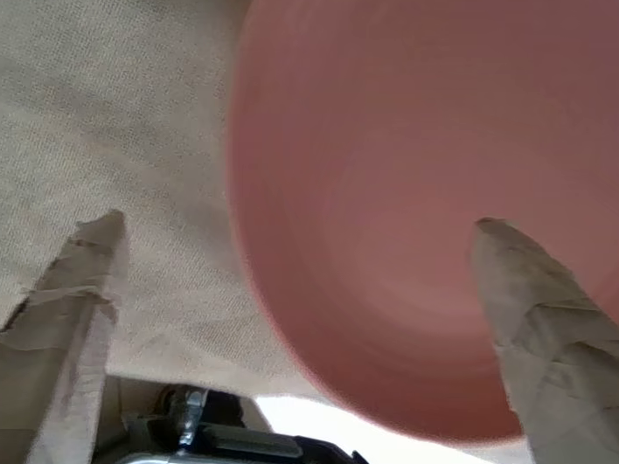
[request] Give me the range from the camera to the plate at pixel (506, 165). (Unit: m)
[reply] Roughly 0.191 meters
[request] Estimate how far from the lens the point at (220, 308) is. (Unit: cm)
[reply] Roughly 17.4 centimeters
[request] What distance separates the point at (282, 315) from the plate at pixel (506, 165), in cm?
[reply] Roughly 8.9 centimeters
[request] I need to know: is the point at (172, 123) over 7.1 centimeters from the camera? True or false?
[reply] True
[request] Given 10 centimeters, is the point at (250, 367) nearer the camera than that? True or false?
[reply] False
